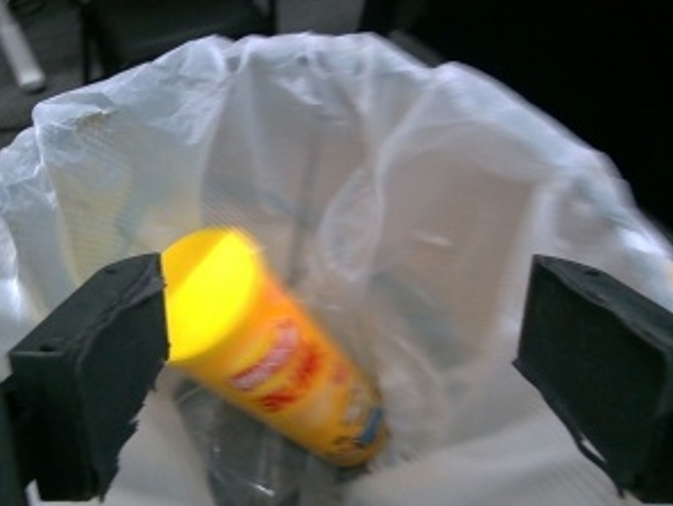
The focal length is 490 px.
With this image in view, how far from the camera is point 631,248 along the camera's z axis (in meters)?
0.191

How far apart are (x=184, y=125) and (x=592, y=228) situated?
18.0 cm

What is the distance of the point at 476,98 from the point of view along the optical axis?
0.723 feet

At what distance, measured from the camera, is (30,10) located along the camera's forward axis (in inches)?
70.15

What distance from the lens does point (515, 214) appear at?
0.742ft

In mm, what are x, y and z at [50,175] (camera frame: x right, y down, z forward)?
(-114, -31, 189)

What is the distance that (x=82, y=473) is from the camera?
0.067 meters

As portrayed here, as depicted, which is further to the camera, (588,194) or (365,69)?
(365,69)

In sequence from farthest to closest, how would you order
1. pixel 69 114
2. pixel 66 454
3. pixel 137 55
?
pixel 137 55 > pixel 69 114 > pixel 66 454

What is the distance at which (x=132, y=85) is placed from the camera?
0.208m

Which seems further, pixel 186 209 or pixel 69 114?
pixel 186 209

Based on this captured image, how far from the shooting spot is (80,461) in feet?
0.218

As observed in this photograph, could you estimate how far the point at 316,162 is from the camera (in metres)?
0.260

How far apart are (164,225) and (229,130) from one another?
0.058 m

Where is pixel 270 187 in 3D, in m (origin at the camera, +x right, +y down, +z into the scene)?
(-0.036, -0.036, 0.266)

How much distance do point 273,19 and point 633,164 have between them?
2.957ft

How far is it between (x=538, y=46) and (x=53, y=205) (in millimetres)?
835

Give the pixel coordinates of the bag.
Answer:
[456, 194]
